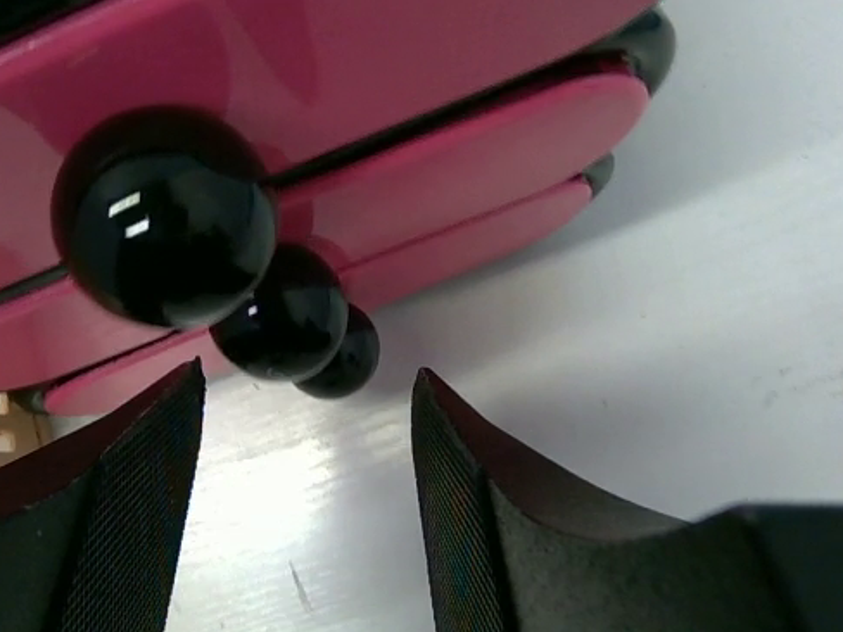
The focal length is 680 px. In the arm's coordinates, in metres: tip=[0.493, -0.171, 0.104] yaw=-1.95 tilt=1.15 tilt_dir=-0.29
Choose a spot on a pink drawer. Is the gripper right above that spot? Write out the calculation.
Pink drawer: at (524, 145)
Spot straight below the gripper: (304, 378)
Gap right in the picture: about 0.048 m
Gap up in the picture: about 0.044 m
Picture right, in the arm's axes = (cos(yaw), sin(yaw)) = (cos(-1.95), sin(-1.95)) = (-0.370, -0.929)
Picture up, in the arm's axes = (-sin(yaw), cos(yaw)) = (0.929, -0.370)
Move = gap right * picture right + gap up * picture up = 0.048 * (-0.370, -0.929) + 0.044 * (0.929, -0.370) = (0.023, -0.061) m
Target = tip + move = (0.493, -0.171) + (0.023, -0.061) = (0.516, -0.232) m
Length of the move = sqrt(0.023^2 + (-0.061)^2) = 0.065 m
Lined up (within 0.02 m)? 0.065 >= 0.02, so no
